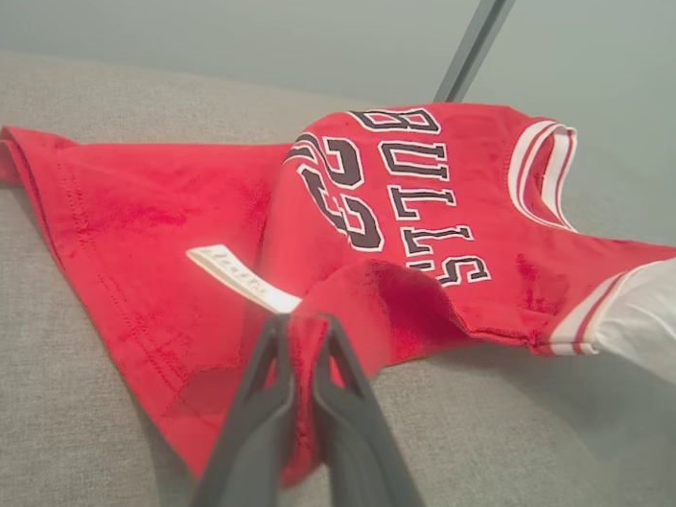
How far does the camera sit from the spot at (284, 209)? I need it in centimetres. 21.5cm from the camera.
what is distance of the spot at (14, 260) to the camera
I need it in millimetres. Roughly 203mm from the viewpoint.
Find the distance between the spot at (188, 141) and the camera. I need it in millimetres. That's 313mm.
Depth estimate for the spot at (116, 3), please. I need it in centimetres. It's roughly 59.0cm from the lens.
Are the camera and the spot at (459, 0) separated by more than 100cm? No
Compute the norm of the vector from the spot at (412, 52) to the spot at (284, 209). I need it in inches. My estimate is 26.5in.
